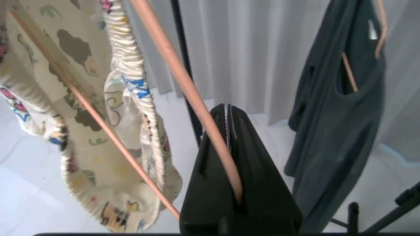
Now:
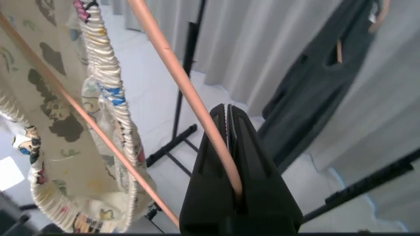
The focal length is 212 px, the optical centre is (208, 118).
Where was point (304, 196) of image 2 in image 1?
[364, 187]
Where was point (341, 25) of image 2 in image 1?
[339, 40]
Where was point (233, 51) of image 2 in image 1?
[230, 69]
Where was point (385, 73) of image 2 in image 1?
[399, 36]
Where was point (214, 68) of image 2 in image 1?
[219, 92]
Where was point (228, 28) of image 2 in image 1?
[217, 52]
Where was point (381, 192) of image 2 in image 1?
out of view
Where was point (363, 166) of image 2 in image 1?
[416, 132]
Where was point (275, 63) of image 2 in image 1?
[277, 67]
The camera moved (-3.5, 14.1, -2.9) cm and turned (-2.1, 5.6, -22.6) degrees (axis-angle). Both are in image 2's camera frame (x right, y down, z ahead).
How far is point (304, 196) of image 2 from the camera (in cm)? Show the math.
Same point in image 1: (364, 187)
Lens distortion: small
Corrected for the turn = (364, 187) rotated by (2.1, -5.6, 22.6) degrees = (299, 222)
Disparity in y = 222 - 196 = 26 px
Pixels from centre = 222 - 118 = 104 px
Depth = (focal length * move down - pixels from centre * move ahead) / disparity = (212 * 14.1 - 104 * (-2.9)) / 26 = (2989.2 - (-301.6)) / 26 = 3290.8 / 26 = 126.6 cm
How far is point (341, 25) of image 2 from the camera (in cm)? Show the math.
Same point in image 1: (339, 40)
Lens distortion: small
Corrected for the turn = (339, 40) rotated by (2.1, -5.6, 22.6) degrees = (333, 86)
Disparity in y = 86 - 25 = 61 px
Pixels from centre = 86 - 118 = -32 px
Depth = (focal length * move down - pixels from centre * move ahead) / disparity = (212 * 14.1 - (-32) * (-2.9)) / 61 = (2989.2 - 92.8) / 61 = 2896.4 / 61 = 47.5 cm
